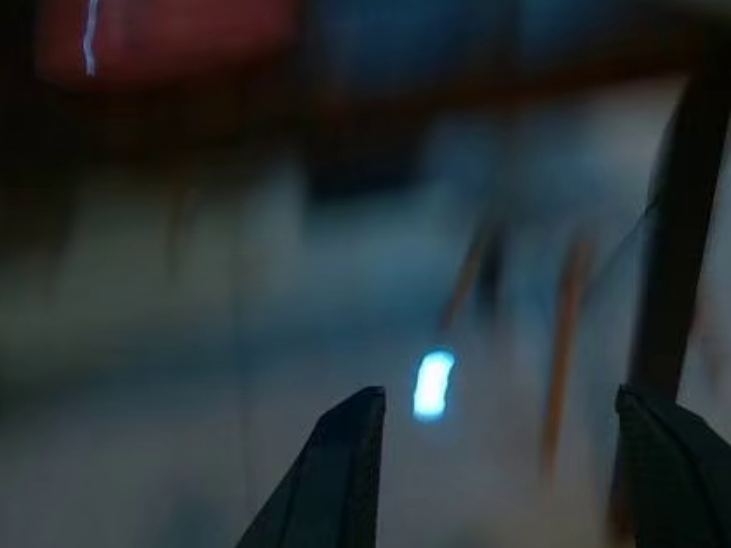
> Which is nearer to us in this shot, the point at (641, 345) or the point at (710, 453)?
The point at (710, 453).
> From where this photo was taken, how far away is the point at (636, 439), in centimeters? Roughly is fine.
~10 cm.
> If I'm looking through this camera, how far away is the point at (343, 481), in centimeters? Roughly is fine.
~8 cm.
> What's the distance to the point at (704, 225) from the camera position, in centimeters? Roughly is fine.
~65 cm.
> How far apart are the point at (343, 481) and the point at (710, 453) in real space, point to point, in centimeters? Roughly is fine.
~4 cm.
> From the camera, how far is the point at (663, 421), in centimeters? Roughly is fine.
~9 cm.
> Tell me the distance between the point at (636, 439) and the point at (641, 345). [centimeters] Roughly is fine.
~65 cm.
